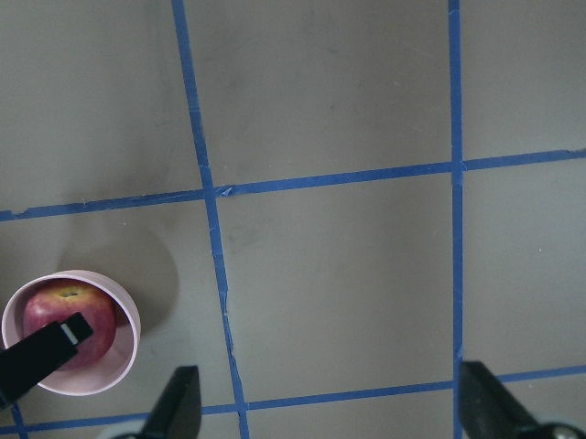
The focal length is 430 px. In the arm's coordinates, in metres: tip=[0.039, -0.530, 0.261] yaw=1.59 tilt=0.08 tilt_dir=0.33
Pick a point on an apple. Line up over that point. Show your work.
Apple: at (61, 297)
Going straight down, the gripper lands at: (302, 232)
Gap right in the image: about -0.213 m
Gap up in the image: about -0.042 m
Image right, in the arm's axes = (cos(yaw), sin(yaw)) = (cos(1.59), sin(1.59)) = (-0.019, 1.000)
Image up, in the arm's axes = (-sin(yaw), cos(yaw)) = (-1.000, -0.019)
Move = gap right * image right + gap up * image up = -0.213 * (-0.019, 1.000) + (-0.042) * (-1.000, -0.019) = (0.046, -0.212) m
New position = tip + move = (0.039, -0.530) + (0.046, -0.212) = (0.085, -0.742) m
Length of the move = sqrt(0.046^2 + (-0.212)^2) = 0.217 m
Already lined up (within 0.02 m)? 0.217 >= 0.02, so no
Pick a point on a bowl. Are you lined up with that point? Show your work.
Bowl: at (94, 379)
Going straight down, the gripper lands at: (302, 232)
Gap right in the image: about -0.203 m
Gap up in the image: about -0.131 m
Image right, in the arm's axes = (cos(yaw), sin(yaw)) = (cos(1.59), sin(1.59)) = (-0.019, 1.000)
Image up, in the arm's axes = (-sin(yaw), cos(yaw)) = (-1.000, -0.019)
Move = gap right * image right + gap up * image up = -0.203 * (-0.019, 1.000) + (-0.131) * (-1.000, -0.019) = (0.135, -0.201) m
New position = tip + move = (0.039, -0.530) + (0.135, -0.201) = (0.174, -0.731) m
Length of the move = sqrt(0.135^2 + (-0.201)^2) = 0.242 m
Lined up (within 0.02 m)? 0.242 >= 0.02, so no
